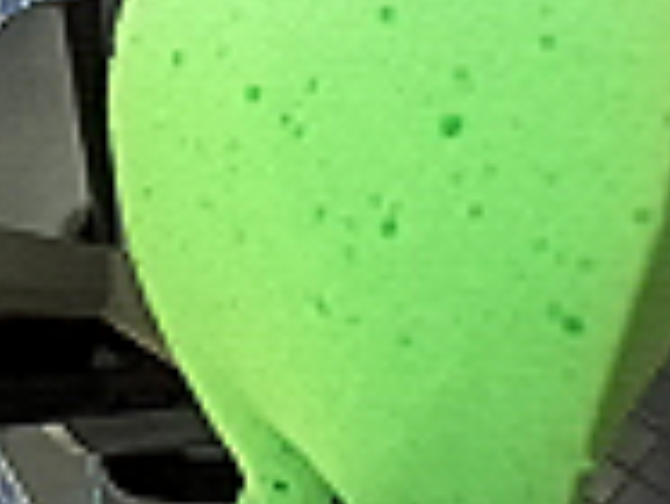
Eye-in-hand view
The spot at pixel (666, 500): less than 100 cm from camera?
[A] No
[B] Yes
B

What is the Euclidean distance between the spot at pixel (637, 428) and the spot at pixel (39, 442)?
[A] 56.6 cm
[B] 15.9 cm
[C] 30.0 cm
A

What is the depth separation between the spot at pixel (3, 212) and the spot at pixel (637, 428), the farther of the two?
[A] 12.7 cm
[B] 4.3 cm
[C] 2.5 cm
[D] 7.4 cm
A

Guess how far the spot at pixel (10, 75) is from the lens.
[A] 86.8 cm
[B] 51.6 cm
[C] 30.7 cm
B

